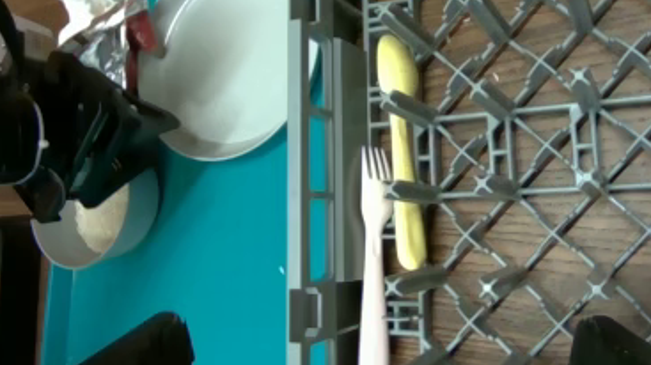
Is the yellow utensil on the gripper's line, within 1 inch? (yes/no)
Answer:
No.
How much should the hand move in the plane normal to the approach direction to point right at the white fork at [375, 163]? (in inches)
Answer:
Aligning the claw with the white fork at [375, 163] in the gripper frame takes 0.2 inches to the left and 4.4 inches down.
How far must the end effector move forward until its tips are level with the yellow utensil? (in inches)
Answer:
11.7 inches or so.
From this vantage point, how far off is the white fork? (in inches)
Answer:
Maybe 15.5 inches.
